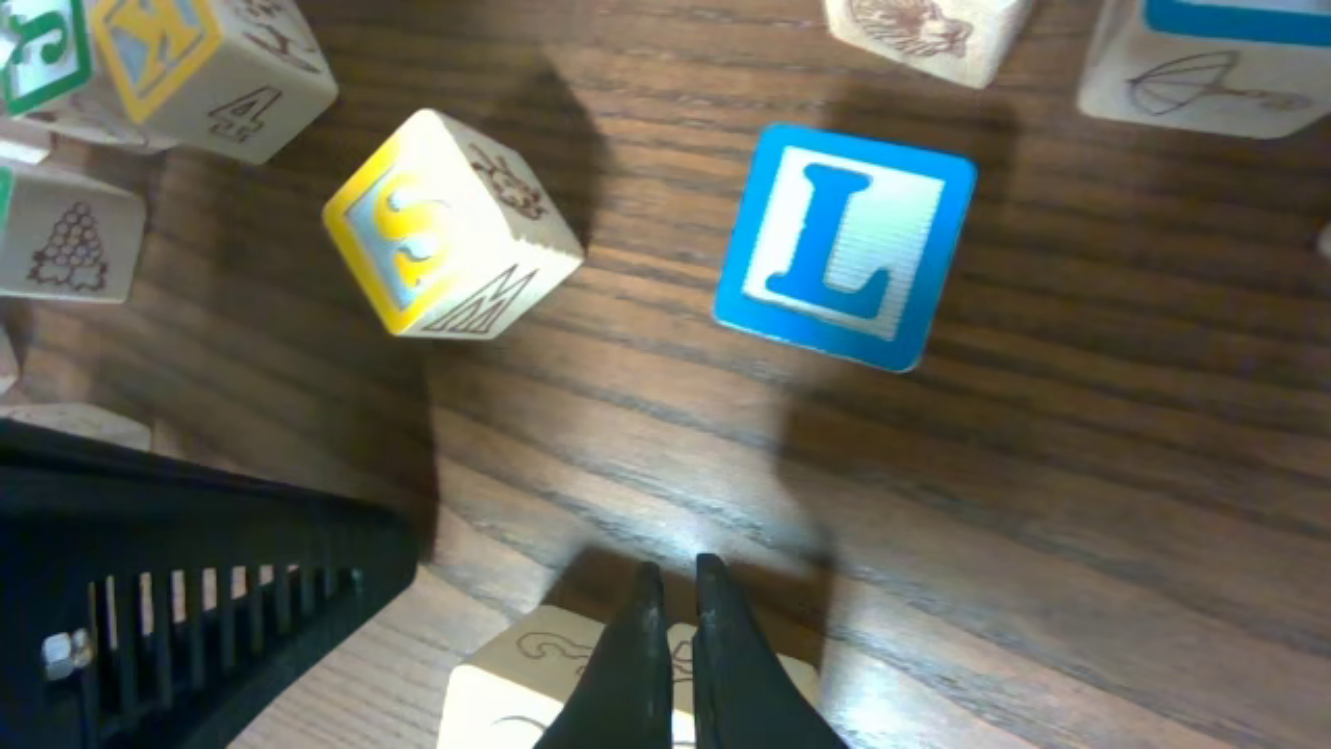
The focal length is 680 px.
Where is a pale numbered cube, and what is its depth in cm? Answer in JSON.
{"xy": [450, 231], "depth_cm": 11.6}
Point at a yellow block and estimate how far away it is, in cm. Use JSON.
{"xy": [385, 215], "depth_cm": 12.0}
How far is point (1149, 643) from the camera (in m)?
0.109
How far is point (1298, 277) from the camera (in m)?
0.102
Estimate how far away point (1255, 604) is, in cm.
10.4
